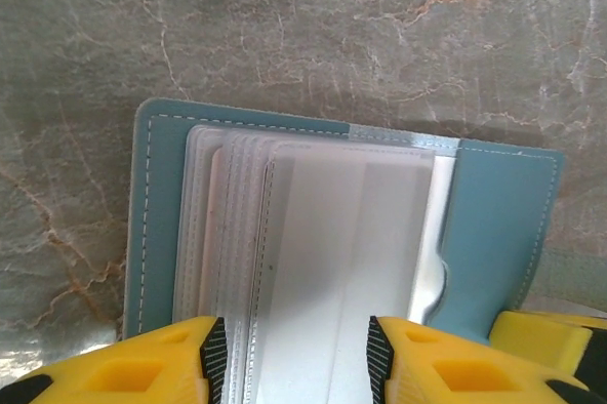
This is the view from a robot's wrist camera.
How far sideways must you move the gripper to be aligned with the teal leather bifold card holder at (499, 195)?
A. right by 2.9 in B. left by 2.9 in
A
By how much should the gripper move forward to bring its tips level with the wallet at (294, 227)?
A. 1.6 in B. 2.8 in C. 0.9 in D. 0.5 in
C
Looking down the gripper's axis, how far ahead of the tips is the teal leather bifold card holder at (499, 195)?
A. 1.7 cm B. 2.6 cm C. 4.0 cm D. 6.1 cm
D
